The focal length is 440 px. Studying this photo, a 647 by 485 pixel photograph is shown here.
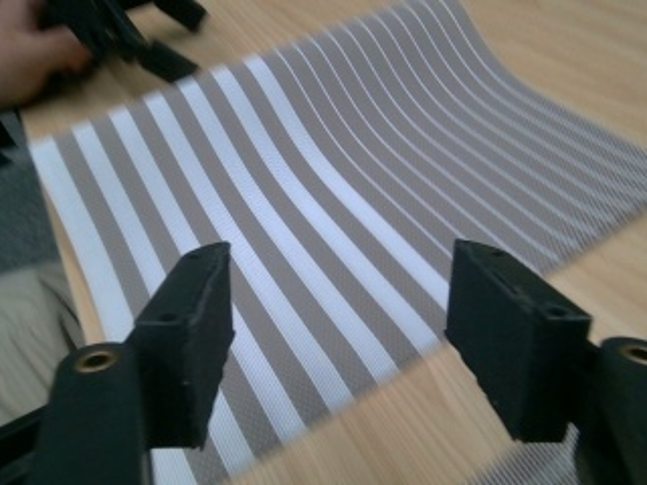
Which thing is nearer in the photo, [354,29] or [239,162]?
[239,162]

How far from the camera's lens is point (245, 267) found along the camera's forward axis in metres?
0.224

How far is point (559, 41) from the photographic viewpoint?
1.126ft

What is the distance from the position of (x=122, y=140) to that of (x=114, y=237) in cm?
6.1

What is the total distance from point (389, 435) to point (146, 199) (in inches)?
7.04

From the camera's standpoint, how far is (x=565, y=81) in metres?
0.310

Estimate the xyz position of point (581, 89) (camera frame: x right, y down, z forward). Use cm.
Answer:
(17.4, -10.3, 30.3)

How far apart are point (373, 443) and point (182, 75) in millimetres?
278

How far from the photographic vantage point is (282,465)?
167mm

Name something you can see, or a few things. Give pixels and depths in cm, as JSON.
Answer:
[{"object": "longer mat", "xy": [546, 455], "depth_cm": 16.6}]

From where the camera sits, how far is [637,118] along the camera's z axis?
0.282 meters

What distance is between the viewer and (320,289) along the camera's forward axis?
0.214 meters

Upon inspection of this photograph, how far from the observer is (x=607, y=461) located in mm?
67

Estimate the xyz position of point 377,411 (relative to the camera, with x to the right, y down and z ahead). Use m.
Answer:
(0.022, 0.069, 0.179)

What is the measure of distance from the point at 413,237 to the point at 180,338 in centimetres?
17.7

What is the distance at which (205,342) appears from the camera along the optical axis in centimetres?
7.8

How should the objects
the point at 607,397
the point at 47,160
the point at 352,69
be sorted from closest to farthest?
the point at 607,397, the point at 47,160, the point at 352,69

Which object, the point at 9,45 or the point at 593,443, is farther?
the point at 9,45
